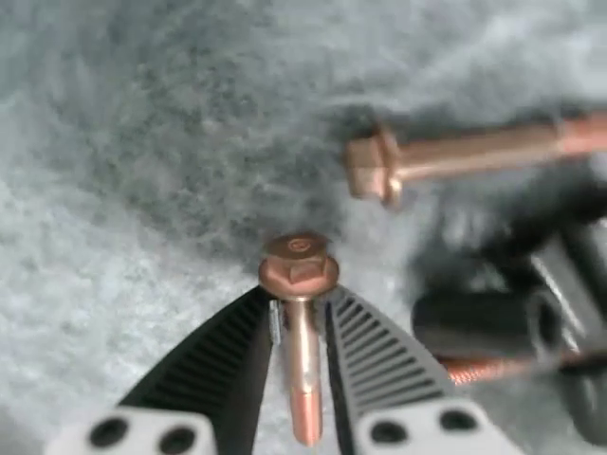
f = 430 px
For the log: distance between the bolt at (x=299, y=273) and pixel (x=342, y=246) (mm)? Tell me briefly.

Just about 18 mm.

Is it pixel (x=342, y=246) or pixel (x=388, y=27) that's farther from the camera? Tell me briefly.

Pixel (x=342, y=246) is the more distant one.

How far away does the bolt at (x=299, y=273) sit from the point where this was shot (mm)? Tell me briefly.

Depth: 106 mm.

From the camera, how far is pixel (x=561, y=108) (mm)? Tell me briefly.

It's 100 mm away.

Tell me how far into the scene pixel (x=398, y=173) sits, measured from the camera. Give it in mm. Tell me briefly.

Maybe 97 mm.

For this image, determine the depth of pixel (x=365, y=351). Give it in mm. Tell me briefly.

94 mm.

